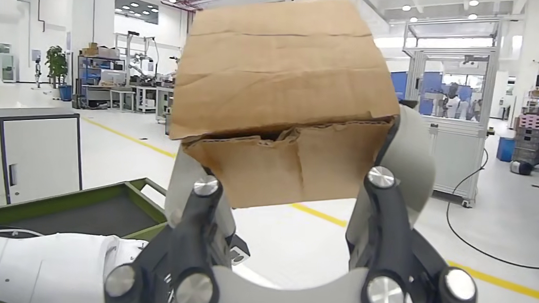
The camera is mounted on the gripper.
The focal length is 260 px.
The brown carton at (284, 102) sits 9.5 cm from the camera.
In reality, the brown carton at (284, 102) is 8.3 cm wide.
